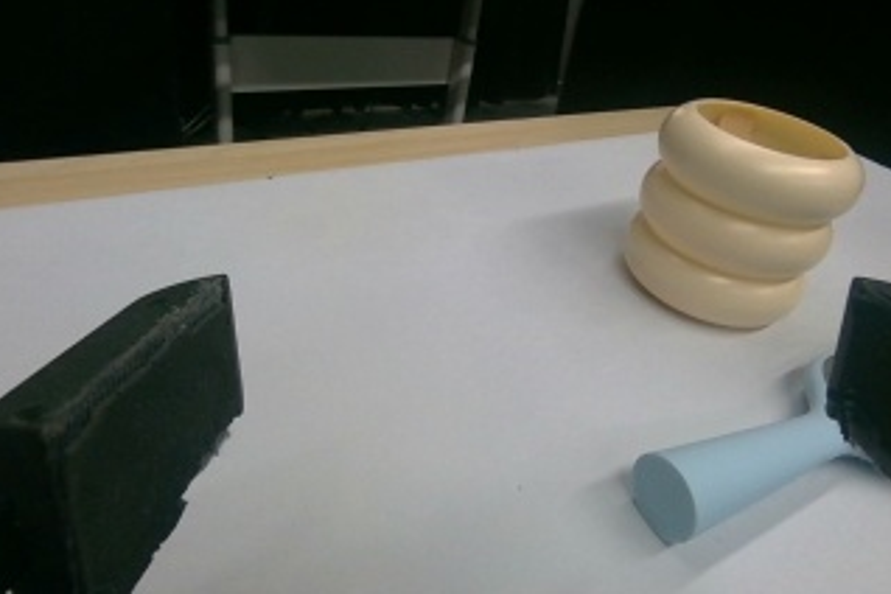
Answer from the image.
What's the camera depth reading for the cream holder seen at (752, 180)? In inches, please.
11.2in.
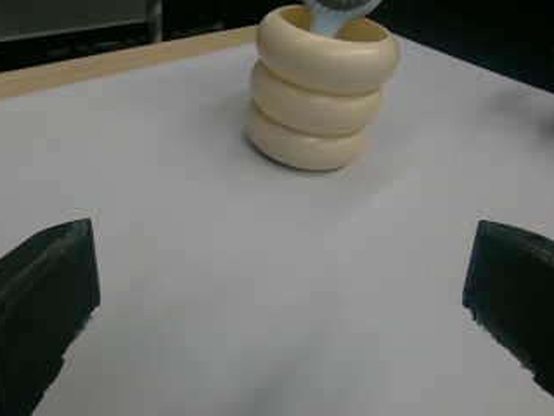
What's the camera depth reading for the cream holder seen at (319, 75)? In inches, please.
9.5in.
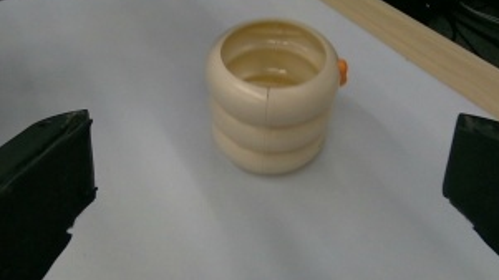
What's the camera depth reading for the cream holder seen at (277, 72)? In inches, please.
12.7in.
